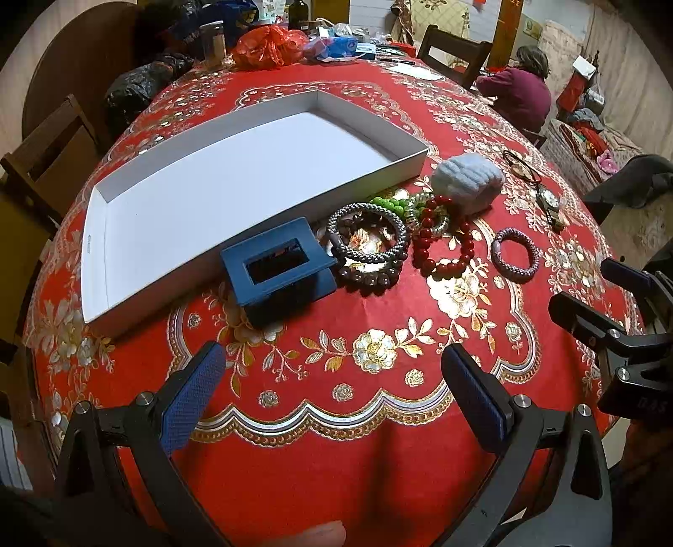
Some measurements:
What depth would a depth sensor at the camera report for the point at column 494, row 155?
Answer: 11.8 in.
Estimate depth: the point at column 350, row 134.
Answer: 11.5 in.
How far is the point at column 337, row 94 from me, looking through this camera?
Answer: 15.1 in.
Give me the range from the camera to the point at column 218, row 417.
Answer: 5.2 in.
